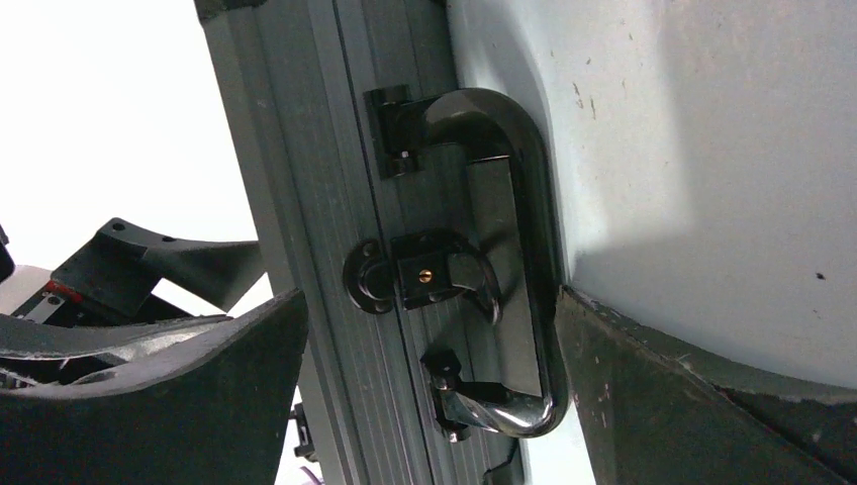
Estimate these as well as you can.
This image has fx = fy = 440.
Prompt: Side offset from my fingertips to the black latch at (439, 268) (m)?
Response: Right by 0.003 meters.

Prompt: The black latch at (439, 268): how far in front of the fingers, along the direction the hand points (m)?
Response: Approx. 0.028 meters.

